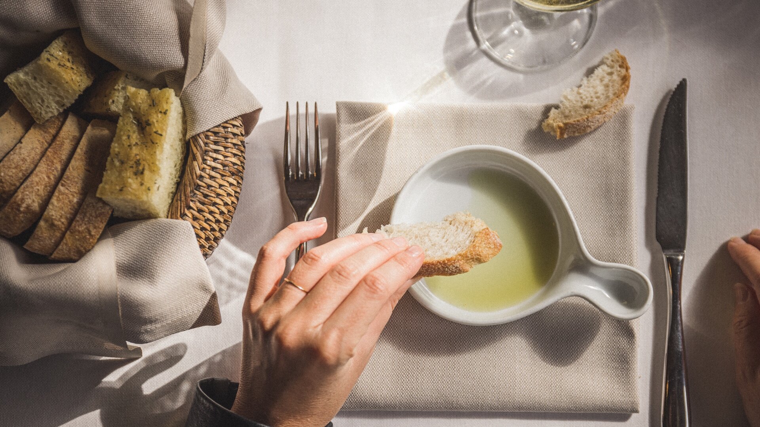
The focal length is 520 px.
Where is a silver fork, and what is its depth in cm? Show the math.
Location: (301, 179)
Edge pixels: (296, 102), (303, 255)
Apparent size = sqrt((303 - 296)**2 + (255 - 102)**2) = 153 px
Real size ~ 10.0 cm
Depth = focal length * real size / apparent size = 520 * 10.0 / 153 = 34.0 cm
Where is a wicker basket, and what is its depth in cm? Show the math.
Location: (211, 182)
Edge pixels: (200, 251), (228, 120)
Apparent size = sqrt((228 - 200)**2 + (251 - 120)**2) = 134 px
Real size ~ 7.3 cm
Depth = focal length * real size / apparent size = 520 * 7.3 / 134 = 28.3 cm
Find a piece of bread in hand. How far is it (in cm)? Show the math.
Location: (449, 242)
Edge pixels: (364, 230), (501, 247)
Apparent size = sqrt((501 - 364)**2 + (247 - 230)**2) = 138 px
Real size ~ 7.8 cm
Depth = focal length * real size / apparent size = 520 * 7.8 / 138 = 29.4 cm
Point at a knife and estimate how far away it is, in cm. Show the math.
Location: (673, 249)
Edge pixels: (675, 88), (675, 426)
Apparent size = 426 - 88 = 338 px
Real size ~ 22.3 cm
Depth = focal length * real size / apparent size = 520 * 22.3 / 338 = 34.3 cm
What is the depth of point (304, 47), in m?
0.358
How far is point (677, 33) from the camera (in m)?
0.357
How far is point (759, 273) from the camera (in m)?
0.328
